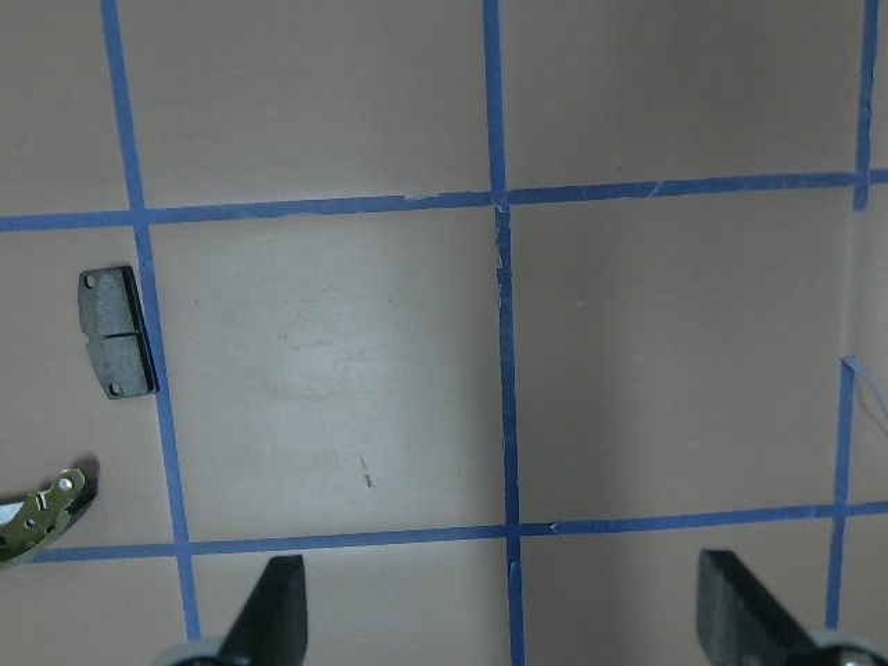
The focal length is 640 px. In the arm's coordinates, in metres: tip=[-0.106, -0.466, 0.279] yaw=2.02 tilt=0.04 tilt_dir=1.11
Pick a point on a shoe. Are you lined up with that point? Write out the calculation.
Shoe: at (42, 508)
Where the gripper would land: (459, 359)
Gap right in the picture ≈ -0.290 m
Gap up in the picture ≈ -0.095 m
Picture right, in the arm's axes = (cos(yaw), sin(yaw)) = (cos(2.02), sin(2.02)) = (-0.434, 0.901)
Picture up, in the arm's axes = (-sin(yaw), cos(yaw)) = (-0.901, -0.434)
Move = gap right × picture right + gap up × picture up = -0.290 × (-0.434, 0.901) + (-0.095) × (-0.901, -0.434) = (0.211, -0.220) m
Target = tip + move = (-0.106, -0.466) + (0.211, -0.220) = (0.105, -0.686) m
Length of the move = √(0.211² + (-0.220)²) = 0.305 m
Lined up (within 0.02 m)? 0.305 ≥ 0.02, so no
